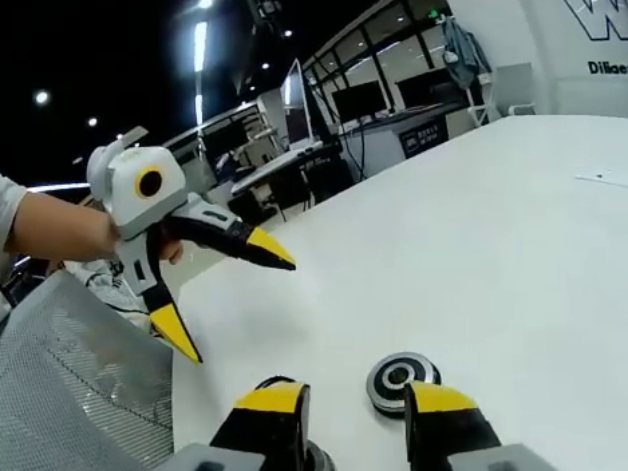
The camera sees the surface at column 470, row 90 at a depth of 6 feet.
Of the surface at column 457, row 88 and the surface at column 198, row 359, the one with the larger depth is the surface at column 457, row 88.
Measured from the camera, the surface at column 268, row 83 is 15 feet away.
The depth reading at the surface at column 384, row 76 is 11 feet.
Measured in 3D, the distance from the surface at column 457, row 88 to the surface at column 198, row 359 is 8 feet.
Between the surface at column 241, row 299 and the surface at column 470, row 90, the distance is 8 feet.
